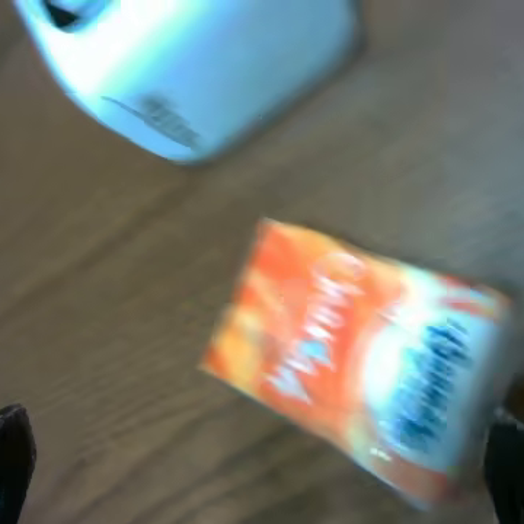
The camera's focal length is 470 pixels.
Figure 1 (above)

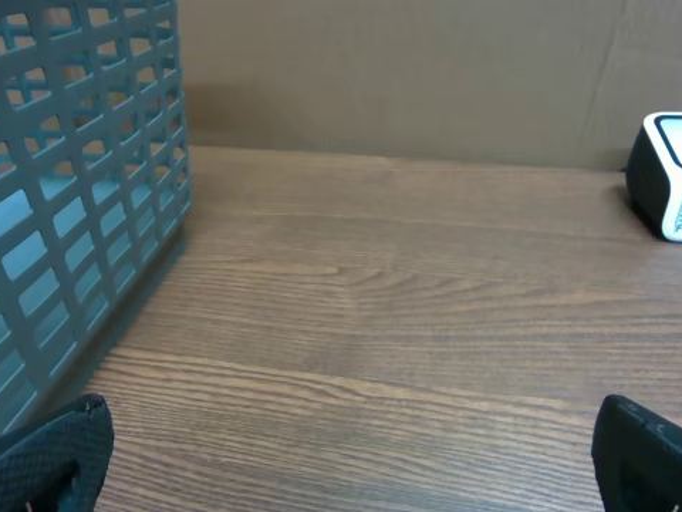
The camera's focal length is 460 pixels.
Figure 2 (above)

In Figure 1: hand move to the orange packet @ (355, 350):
2.5 cm right, then 0.1 cm up, then 2.8 cm forward.
